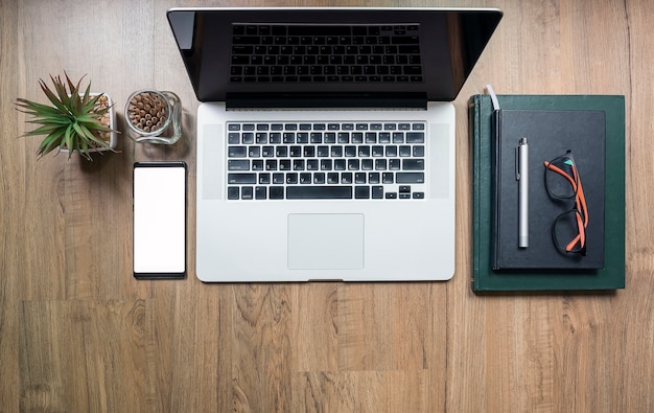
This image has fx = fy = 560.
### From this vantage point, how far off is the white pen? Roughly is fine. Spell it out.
seventy-four centimetres

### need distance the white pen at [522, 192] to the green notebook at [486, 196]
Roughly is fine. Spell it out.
five centimetres

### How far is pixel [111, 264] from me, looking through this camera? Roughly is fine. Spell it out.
seventy-seven centimetres

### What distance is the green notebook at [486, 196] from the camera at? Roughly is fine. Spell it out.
seventy-six centimetres

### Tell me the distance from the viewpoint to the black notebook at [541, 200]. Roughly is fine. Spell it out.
seventy-five centimetres

